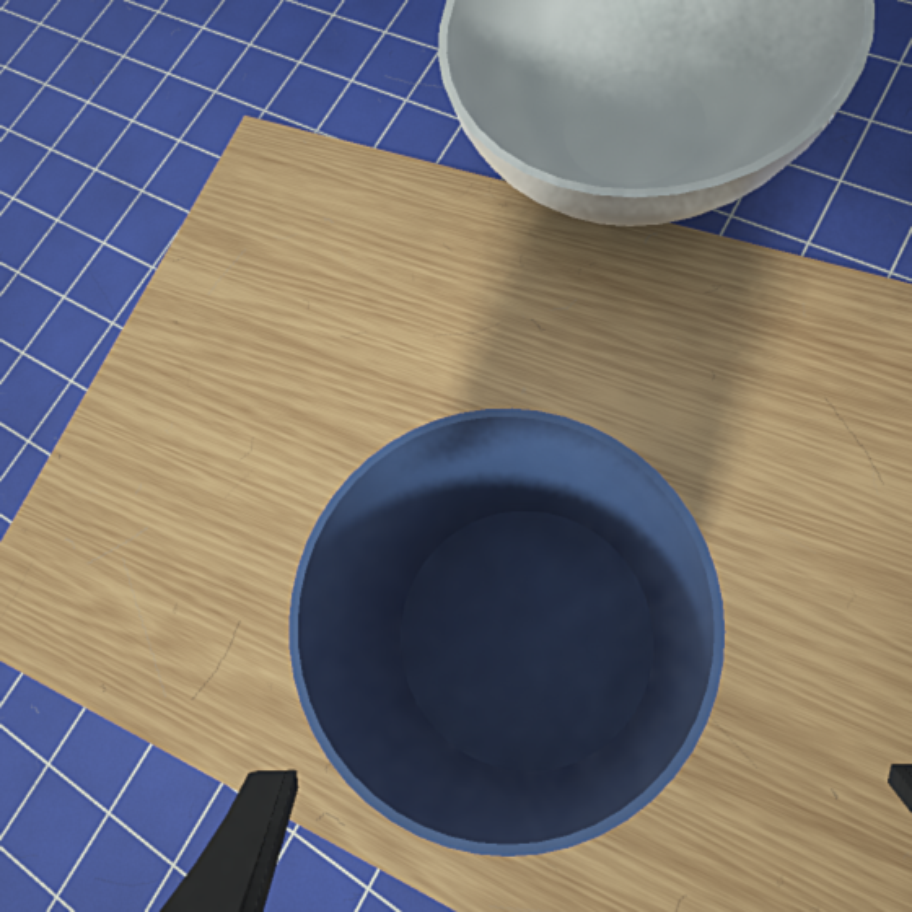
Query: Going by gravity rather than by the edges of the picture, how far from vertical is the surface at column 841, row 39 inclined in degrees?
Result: 17
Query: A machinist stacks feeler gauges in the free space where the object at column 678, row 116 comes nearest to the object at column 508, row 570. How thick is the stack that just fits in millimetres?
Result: 88
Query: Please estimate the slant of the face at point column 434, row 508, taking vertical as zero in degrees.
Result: 3
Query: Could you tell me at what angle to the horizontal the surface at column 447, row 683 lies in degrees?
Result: 0
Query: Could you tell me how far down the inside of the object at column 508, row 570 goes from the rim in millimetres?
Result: 85
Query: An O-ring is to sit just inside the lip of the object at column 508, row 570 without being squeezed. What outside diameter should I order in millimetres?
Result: 90
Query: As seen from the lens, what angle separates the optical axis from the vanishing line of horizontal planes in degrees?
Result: 70
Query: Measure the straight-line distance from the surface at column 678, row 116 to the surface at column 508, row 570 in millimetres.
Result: 195
